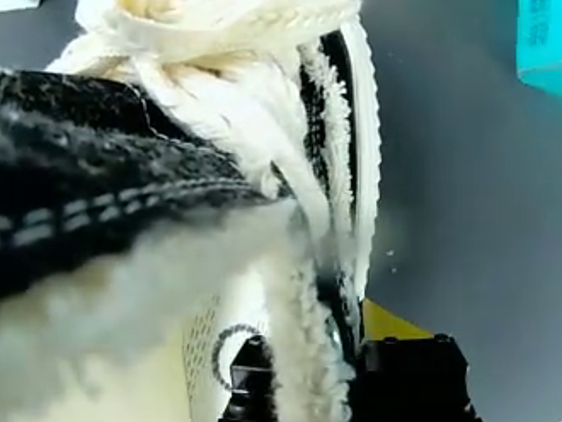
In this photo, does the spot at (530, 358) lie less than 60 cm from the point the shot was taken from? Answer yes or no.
yes
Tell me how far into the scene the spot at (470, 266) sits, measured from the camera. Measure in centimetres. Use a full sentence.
From where the picture was taken, the spot at (470, 266) is about 24.9 cm away.
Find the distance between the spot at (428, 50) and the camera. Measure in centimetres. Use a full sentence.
Relative to the camera, the spot at (428, 50) sits at a depth of 21.9 cm.
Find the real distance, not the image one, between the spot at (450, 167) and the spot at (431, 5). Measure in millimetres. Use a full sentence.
The distance from the spot at (450, 167) to the spot at (431, 5) is 122 mm.
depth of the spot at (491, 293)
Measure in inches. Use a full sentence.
Seen from the camera, the spot at (491, 293) lies at a depth of 10.0 in.
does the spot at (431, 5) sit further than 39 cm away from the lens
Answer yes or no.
no
